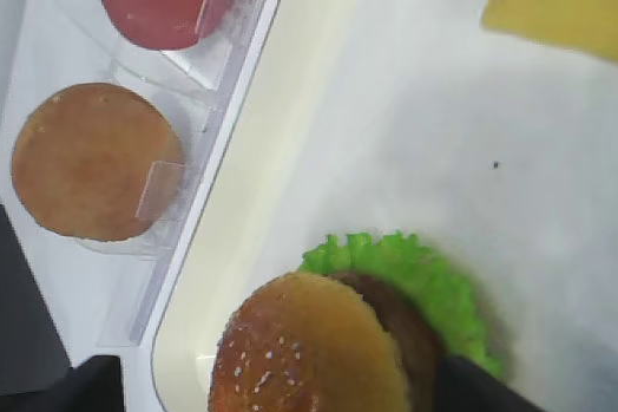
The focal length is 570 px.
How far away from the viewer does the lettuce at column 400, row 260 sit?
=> 215 millimetres
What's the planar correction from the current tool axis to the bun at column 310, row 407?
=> 9 millimetres to the right; 34 millimetres down
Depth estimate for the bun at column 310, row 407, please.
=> 172 millimetres
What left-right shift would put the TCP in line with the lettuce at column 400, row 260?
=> 45 millimetres to the right
